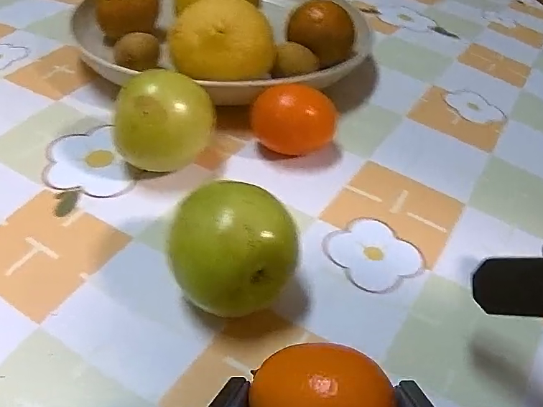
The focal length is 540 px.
**When a scanner sweeps this picture from top to bottom, does it reach the green fruit seen at (233, 240) earlier than the orange seen at (322, 402)? Answer in JSON.**
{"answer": "yes"}

**Starting at the orange seen at (322, 402) in the picture, which horizontal direction leads away from the green fruit seen at (233, 240), right or left? Answer in JSON.**
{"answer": "right"}

**Would choosing the orange seen at (322, 402) be an error if the request was for whichever of the orange seen at (322, 402) and the green fruit seen at (233, 240) is further left in the image? Answer in JSON.**
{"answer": "yes"}

